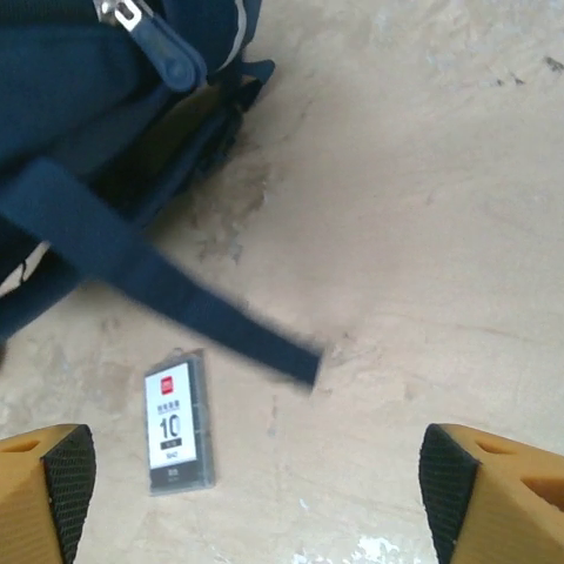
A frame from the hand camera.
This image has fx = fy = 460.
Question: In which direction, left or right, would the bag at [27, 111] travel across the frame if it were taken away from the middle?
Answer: Left.

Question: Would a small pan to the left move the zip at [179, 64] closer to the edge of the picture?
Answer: No.

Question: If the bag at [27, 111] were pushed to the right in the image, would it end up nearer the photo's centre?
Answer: Yes.

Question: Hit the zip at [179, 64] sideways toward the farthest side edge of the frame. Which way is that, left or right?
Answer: Right.

